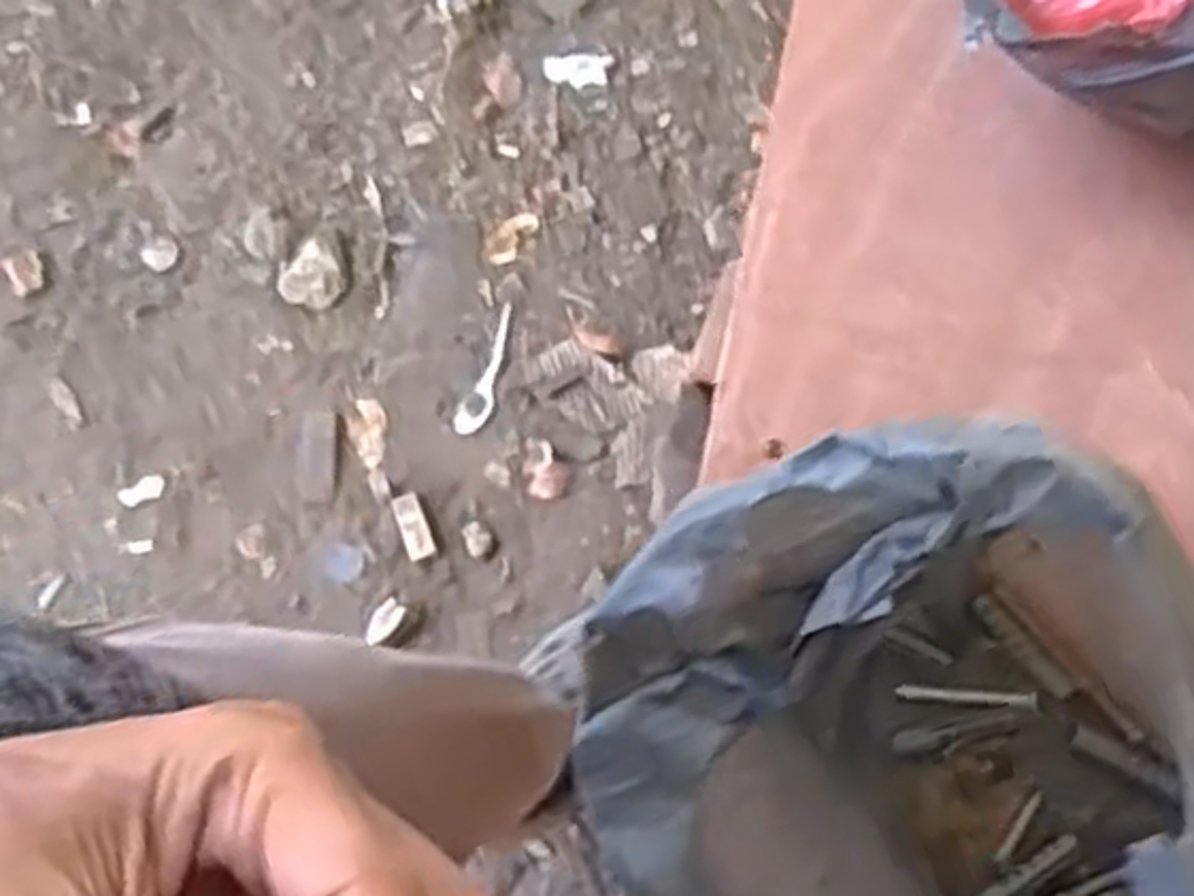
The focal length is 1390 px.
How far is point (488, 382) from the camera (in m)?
1.560
